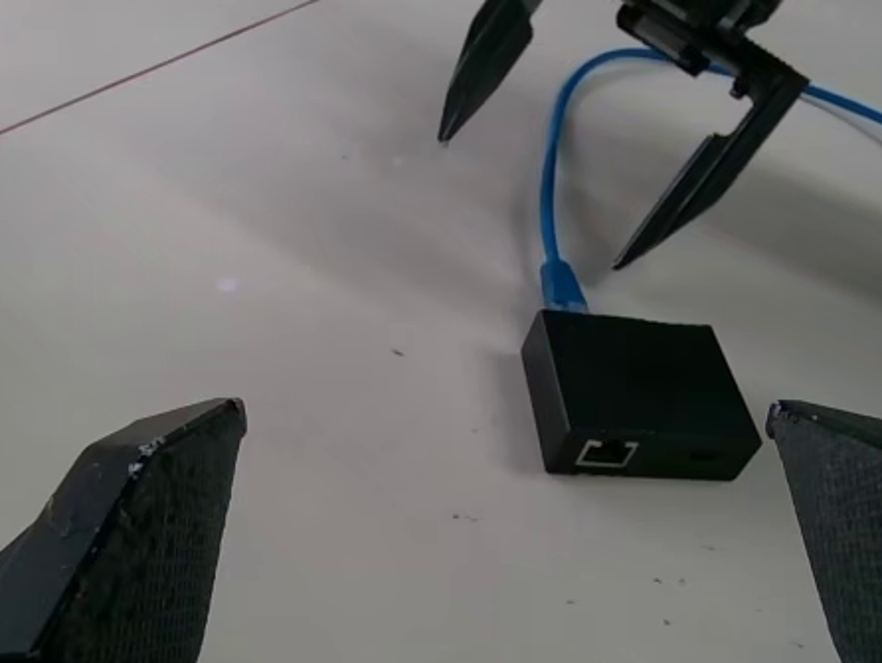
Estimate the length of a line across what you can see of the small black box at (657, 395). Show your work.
Actual size ≈ 5.9 cm
Edges: (529, 390), (744, 400)
Size in pixels = sqrt((744 - 529)^2 + (400 - 390)^2) = 215 px
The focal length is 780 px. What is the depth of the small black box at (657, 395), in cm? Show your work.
Distance = focal length * actual size / size in pixels = 780 * 5.9 / 215 = 21.4 cm
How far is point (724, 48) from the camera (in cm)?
23.6
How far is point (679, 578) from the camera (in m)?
0.188
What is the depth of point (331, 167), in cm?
28.1
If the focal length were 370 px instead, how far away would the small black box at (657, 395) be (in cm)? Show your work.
Distance = focal length * actual size / size in pixels = 370 * 5.9 / 215 = 10.2 cm
